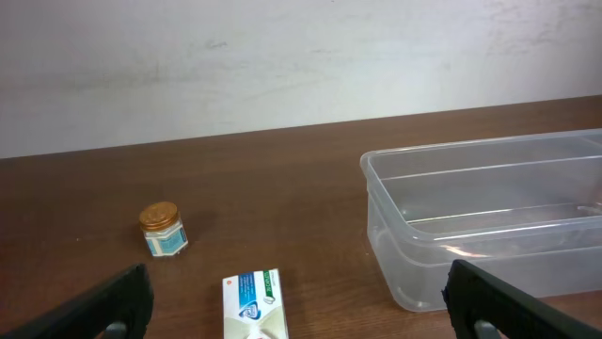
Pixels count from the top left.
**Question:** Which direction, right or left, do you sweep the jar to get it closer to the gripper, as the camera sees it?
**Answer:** right

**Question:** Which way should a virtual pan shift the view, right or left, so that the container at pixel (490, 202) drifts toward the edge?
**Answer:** left

